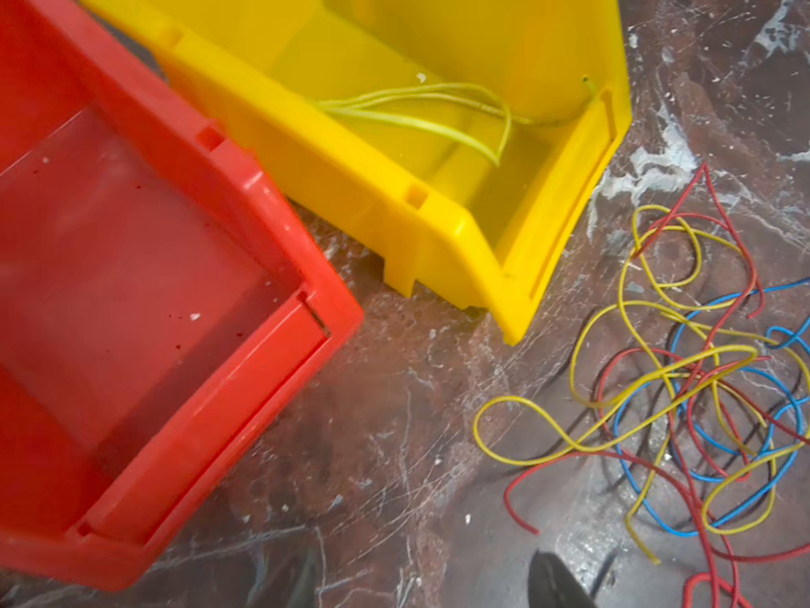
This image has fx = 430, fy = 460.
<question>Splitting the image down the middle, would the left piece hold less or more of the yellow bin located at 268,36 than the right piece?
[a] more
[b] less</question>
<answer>a</answer>
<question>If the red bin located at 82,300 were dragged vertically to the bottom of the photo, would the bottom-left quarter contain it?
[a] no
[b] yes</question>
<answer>b</answer>
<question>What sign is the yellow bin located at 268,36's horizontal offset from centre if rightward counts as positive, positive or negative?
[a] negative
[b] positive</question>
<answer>a</answer>
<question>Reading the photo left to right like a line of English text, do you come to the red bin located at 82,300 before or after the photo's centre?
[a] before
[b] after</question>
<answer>a</answer>
